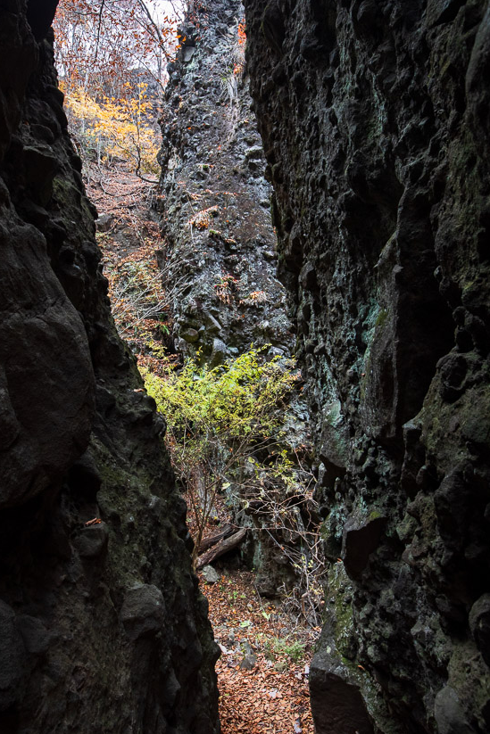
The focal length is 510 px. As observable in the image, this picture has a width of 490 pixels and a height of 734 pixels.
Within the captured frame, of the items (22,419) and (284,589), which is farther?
(284,589)

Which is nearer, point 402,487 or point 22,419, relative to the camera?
point 22,419

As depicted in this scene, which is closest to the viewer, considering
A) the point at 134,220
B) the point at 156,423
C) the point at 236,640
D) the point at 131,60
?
the point at 156,423

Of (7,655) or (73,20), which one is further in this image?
(73,20)

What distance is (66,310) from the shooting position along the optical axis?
8.00 feet

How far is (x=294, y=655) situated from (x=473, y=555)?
482 centimetres

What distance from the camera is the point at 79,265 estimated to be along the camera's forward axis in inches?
133

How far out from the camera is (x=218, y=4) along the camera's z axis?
1405cm

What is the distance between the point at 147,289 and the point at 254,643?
246 inches

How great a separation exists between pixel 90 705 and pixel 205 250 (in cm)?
1003

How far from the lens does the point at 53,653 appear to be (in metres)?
2.17

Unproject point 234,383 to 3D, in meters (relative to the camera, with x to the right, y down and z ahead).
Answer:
(-0.18, 0.24, 8.10)

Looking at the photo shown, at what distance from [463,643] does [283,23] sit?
4824mm

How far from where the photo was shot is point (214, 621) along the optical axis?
25.9 ft

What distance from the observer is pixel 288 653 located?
6493mm

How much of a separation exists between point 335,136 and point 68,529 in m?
3.20

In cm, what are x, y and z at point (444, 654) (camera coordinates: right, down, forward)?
(99, 144, 270)

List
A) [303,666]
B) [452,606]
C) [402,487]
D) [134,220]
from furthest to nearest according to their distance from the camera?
[134,220] > [303,666] > [402,487] > [452,606]

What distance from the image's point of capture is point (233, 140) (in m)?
12.9

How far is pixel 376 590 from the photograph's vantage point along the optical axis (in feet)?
11.7

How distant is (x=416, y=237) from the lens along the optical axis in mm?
2720

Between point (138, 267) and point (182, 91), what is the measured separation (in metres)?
6.45

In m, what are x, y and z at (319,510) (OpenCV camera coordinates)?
(0.69, 1.33, 4.86)
